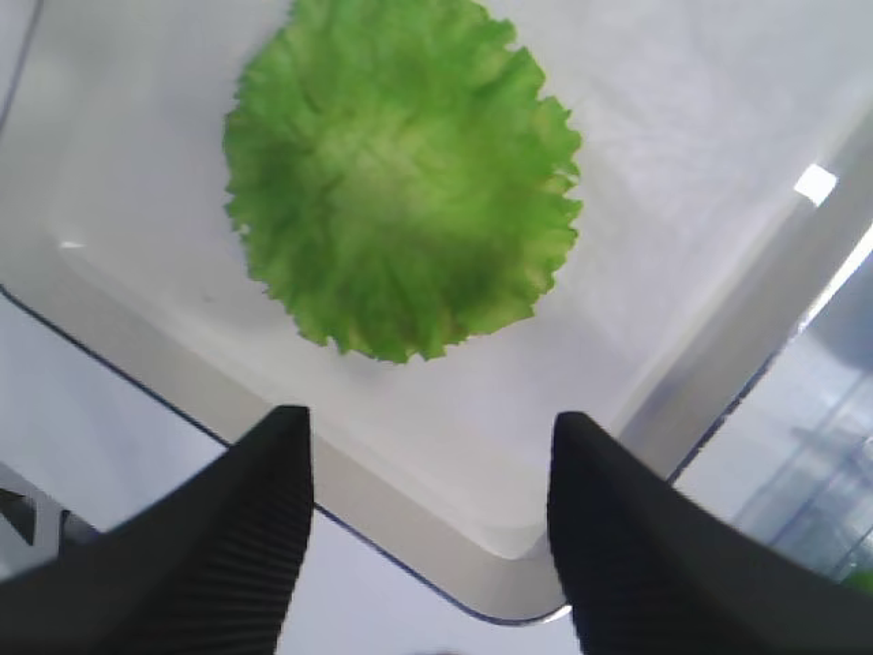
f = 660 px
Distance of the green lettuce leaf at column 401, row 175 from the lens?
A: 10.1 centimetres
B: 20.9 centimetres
B
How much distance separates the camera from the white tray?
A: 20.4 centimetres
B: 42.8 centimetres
A
